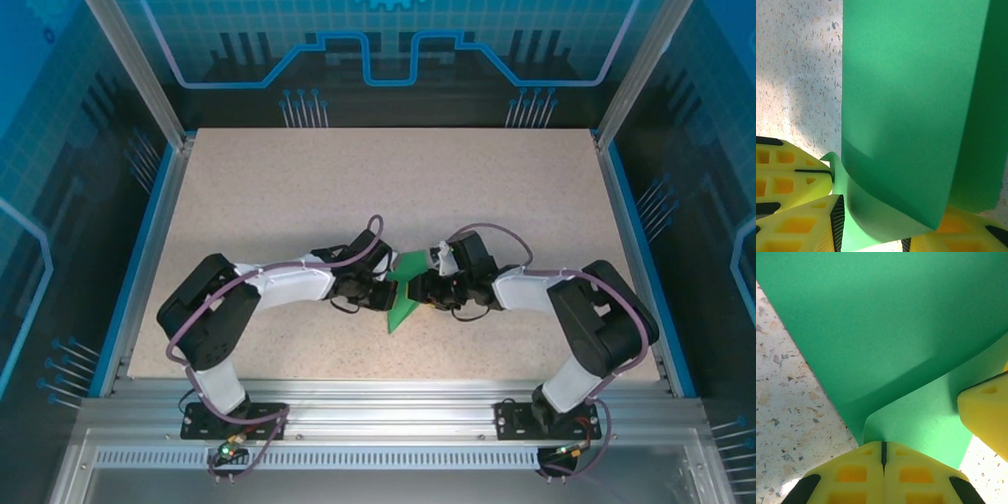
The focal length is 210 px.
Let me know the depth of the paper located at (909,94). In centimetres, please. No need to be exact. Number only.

8

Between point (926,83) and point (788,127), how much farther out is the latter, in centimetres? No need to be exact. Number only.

13

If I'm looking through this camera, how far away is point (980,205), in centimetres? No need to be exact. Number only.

8

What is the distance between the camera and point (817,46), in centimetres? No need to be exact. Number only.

15

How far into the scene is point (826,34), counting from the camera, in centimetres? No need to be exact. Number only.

14

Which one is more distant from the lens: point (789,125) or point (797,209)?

point (789,125)

